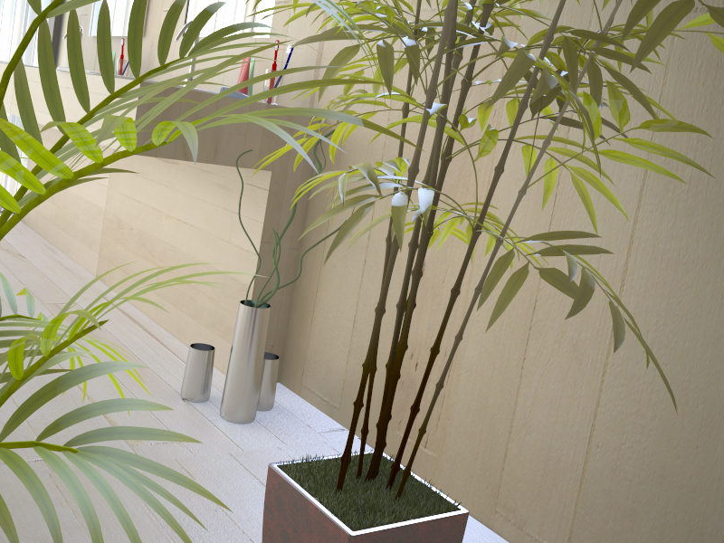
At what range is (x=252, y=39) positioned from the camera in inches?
98.6

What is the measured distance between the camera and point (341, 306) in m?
2.09

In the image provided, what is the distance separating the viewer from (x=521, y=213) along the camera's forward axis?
162cm

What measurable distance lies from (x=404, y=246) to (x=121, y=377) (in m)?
0.84

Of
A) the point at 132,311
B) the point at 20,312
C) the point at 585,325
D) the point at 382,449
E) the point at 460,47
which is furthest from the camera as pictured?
the point at 132,311

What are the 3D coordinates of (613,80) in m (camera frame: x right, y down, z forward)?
(0.46, -0.35, 1.46)

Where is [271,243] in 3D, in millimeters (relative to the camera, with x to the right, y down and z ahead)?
(-247, -76, 2186)

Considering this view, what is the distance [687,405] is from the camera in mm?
1342

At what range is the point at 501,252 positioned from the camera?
1.66 meters

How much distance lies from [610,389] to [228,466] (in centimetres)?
80

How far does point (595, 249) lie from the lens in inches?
38.0

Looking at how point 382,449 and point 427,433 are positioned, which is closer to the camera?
point 382,449

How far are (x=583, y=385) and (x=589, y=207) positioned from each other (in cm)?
40

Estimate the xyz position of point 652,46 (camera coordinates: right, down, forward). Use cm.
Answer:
(27, -21, 74)

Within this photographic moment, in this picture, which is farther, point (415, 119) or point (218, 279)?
point (218, 279)

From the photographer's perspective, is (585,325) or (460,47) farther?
(585,325)

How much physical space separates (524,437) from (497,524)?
19cm

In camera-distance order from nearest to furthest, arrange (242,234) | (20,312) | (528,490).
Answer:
(528,490) → (242,234) → (20,312)

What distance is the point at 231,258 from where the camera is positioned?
7.50ft

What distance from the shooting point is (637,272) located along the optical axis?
4.64 feet

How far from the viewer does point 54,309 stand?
8.64 ft

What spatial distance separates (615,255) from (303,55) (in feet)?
3.89

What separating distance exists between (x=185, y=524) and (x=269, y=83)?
122cm
